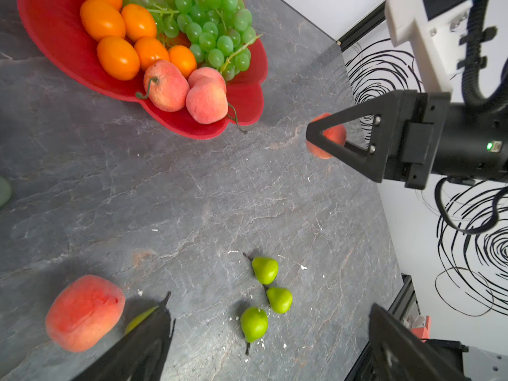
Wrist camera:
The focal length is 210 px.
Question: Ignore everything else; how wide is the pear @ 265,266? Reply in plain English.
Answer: About 30 mm.

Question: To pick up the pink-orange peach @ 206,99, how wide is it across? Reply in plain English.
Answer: Close to 39 mm.

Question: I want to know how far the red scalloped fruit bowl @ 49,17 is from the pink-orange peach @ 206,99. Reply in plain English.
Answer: That's roughly 119 mm.

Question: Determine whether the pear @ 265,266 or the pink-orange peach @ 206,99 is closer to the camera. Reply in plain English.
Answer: That would be the pink-orange peach.

